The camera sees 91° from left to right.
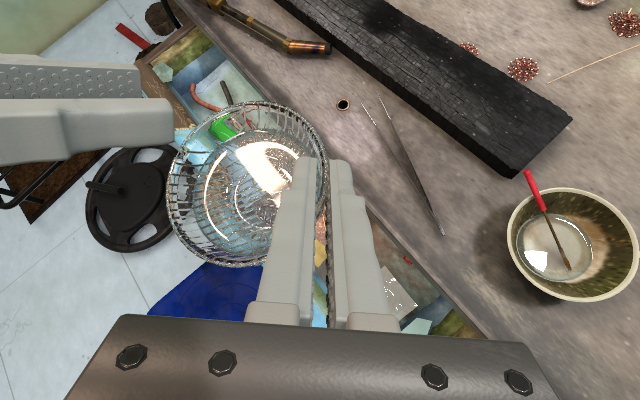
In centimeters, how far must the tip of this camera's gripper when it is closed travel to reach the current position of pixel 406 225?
10.6

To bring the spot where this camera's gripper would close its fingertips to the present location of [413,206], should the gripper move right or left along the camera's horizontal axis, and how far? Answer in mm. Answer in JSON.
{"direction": "right", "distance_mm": 72}

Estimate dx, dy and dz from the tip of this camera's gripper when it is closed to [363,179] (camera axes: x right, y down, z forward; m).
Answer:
(0.035, -0.003, 0.093)

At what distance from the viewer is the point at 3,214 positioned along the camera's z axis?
133.4 cm

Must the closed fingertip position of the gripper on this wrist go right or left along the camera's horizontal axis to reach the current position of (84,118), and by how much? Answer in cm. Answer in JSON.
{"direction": "left", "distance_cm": 8.4}

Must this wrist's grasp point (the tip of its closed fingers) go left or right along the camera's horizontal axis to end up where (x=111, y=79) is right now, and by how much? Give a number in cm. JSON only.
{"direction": "left", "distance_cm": 10.1}

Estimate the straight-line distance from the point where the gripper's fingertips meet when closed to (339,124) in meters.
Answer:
0.125

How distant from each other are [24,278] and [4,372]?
0.325 m

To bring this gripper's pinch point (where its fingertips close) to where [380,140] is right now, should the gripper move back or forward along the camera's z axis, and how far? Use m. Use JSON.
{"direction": "forward", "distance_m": 0.100}

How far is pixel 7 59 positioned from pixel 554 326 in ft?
1.061

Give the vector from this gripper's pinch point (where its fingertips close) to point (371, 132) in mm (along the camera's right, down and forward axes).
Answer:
(43, -43, 104)

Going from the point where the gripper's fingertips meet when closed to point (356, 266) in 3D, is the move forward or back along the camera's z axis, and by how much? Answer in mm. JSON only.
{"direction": "back", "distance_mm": 75}

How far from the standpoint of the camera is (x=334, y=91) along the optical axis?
0.290 m

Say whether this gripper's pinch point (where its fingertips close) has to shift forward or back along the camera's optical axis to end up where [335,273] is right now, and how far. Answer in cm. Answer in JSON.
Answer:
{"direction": "back", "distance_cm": 7.7}

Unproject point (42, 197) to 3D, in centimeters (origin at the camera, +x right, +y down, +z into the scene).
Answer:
(-114.1, -1.0, 130.1)

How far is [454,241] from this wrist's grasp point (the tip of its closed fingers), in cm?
12.7

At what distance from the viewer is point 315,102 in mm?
291

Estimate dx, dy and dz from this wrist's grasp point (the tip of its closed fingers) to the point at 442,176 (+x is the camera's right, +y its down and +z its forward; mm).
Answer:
(95, -4, 81)

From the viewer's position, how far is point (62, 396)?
1.056m

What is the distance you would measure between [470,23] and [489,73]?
0.070 metres
